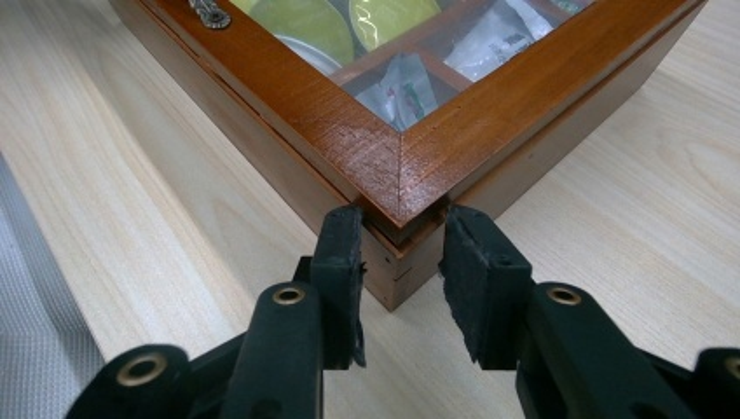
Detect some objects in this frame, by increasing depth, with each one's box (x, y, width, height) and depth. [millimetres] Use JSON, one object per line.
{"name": "brown wooden box", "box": [110, 0, 595, 309], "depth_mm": 110}
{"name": "clear plastic packet", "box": [356, 54, 82, 77], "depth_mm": 135}
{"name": "clear plastic packet", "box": [445, 2, 89, 80], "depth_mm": 161}

